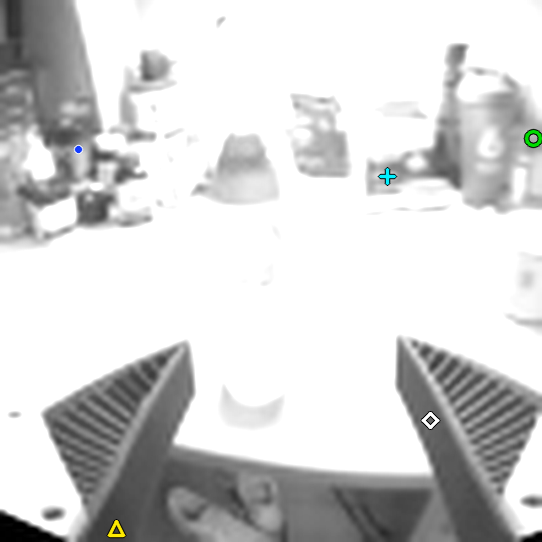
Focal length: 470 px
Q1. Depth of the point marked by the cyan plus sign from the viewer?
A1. about 74.2 centimetres

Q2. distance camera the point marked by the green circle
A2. about 63.1 centimetres

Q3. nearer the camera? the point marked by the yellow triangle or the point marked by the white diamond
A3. the point marked by the yellow triangle

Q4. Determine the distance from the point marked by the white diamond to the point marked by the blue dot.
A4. about 75.1 centimetres

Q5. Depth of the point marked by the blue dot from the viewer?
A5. about 73.3 centimetres

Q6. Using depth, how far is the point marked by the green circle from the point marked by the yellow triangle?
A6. about 74.1 centimetres

